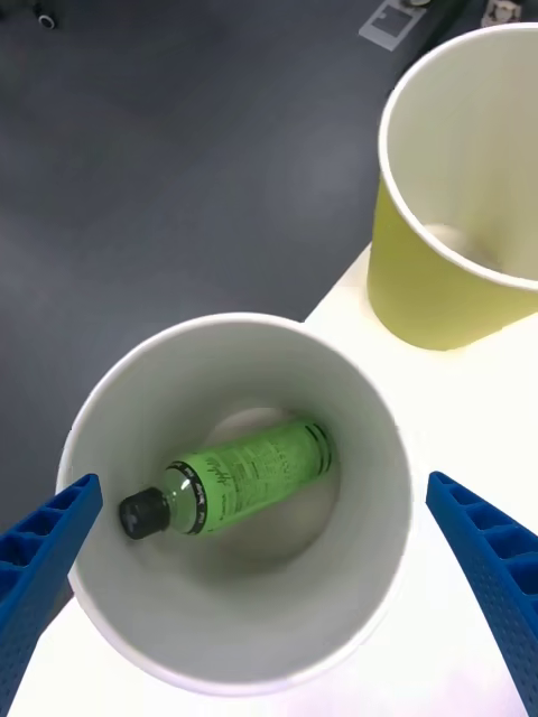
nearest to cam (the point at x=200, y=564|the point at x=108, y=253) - The point at x=200, y=564.
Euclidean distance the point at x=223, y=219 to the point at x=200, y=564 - 4.1 ft.
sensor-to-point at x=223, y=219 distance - 4.7 ft.
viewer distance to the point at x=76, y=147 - 5.0 ft.
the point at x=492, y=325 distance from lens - 1.2 ft.
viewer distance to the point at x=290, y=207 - 4.7 ft.
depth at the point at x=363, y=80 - 5.1 ft.
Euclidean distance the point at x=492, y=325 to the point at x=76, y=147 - 5.3 ft.
